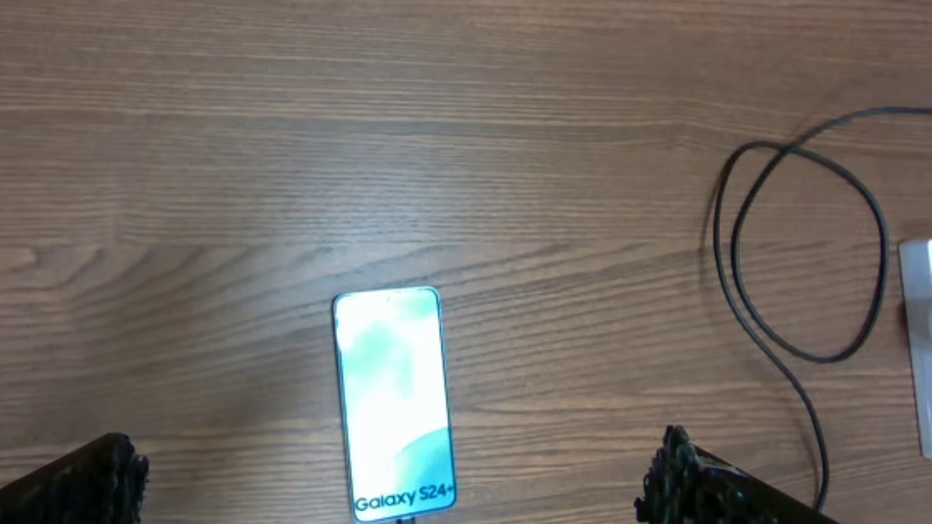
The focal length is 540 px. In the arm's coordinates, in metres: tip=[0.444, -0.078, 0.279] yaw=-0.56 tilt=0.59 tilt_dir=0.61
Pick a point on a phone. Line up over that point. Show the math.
Phone: at (388, 320)
Where the gripper would land: (295, 356)
Error right in the image: about 0.063 m
Error up in the image: about 0.025 m
Image right, in the arm's axes = (cos(yaw), sin(yaw)) = (cos(-0.56), sin(-0.56)) = (0.847, -0.531)
Image up, in the arm's axes = (-sin(yaw), cos(yaw)) = (0.531, 0.847)
Move = error right * image right + error up * image up = 0.063 * (0.847, -0.531) + 0.025 * (0.531, 0.847) = (0.067, -0.012) m
Target = tip + move = (0.444, -0.078) + (0.067, -0.012) = (0.511, -0.090) m
Length of the move = sqrt(0.067^2 + (-0.012)^2) = 0.068 m
Lined up already (within 0.02 m)? 0.068 >= 0.02, so no
